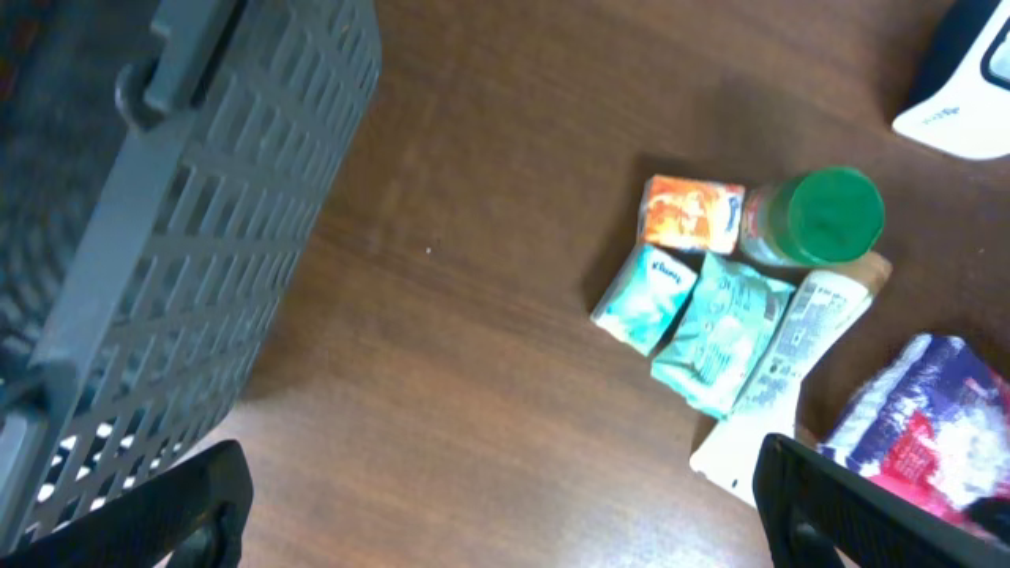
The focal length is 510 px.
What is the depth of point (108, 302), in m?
0.145
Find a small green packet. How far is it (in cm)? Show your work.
Pixel: (706, 362)
Edges: (687, 400), (752, 269)
Size in pixels = √((752 - 687)² + (400 - 269)²) = 146 px
Physical size ≈ 11.5 cm
Depth = focal length · physical size / size in pixels = 510 · 11.5 / 146 = 40.2 cm
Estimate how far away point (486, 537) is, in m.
0.429
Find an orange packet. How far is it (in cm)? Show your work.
Pixel: (688, 220)
Edges: (642, 209), (739, 220)
Size in pixels = √((739 - 642)² + (220 - 209)²) = 98 px
Physical size ≈ 7.5 cm
Depth = focal length · physical size / size in pixels = 510 · 7.5 / 98 = 39.0 cm
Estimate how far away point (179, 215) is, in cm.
18.0
